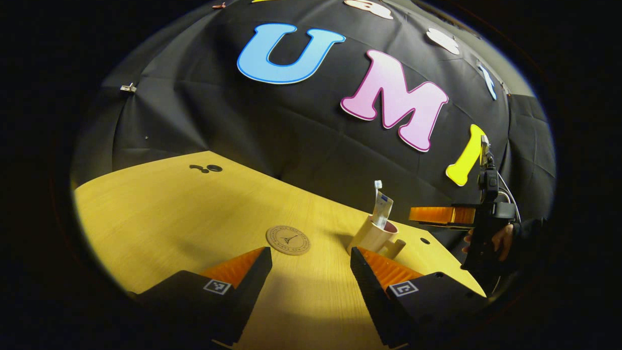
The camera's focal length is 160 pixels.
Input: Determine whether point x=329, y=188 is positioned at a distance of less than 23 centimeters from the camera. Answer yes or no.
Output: No.
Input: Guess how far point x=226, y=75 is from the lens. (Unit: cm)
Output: About 39.6 centimeters.
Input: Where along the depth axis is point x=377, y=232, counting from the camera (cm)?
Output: About 25.5 centimeters.
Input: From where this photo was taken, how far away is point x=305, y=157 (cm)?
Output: About 52.3 centimeters.
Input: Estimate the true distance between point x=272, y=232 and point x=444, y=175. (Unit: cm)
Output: About 64.5 centimeters.
